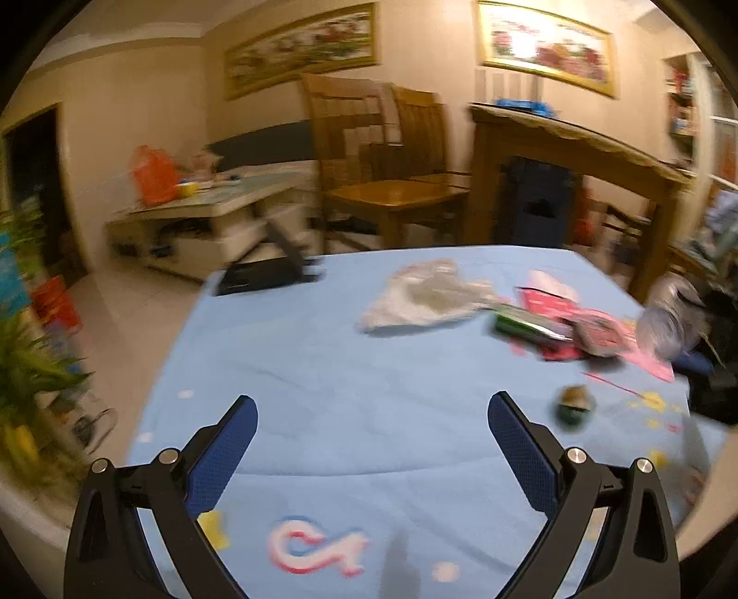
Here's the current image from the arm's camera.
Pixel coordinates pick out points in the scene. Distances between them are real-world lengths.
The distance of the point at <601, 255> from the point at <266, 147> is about 311.5 centimetres.
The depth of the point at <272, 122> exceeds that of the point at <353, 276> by 189.7 centimetres.
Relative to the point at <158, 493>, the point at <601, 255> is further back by 155.6 centimetres.
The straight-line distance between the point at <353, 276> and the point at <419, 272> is 9.7 centimetres.
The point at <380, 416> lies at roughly 19.1 centimetres from the camera.
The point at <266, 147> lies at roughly 227.7 centimetres from the camera.
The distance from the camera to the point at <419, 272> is 29.2 centimetres.
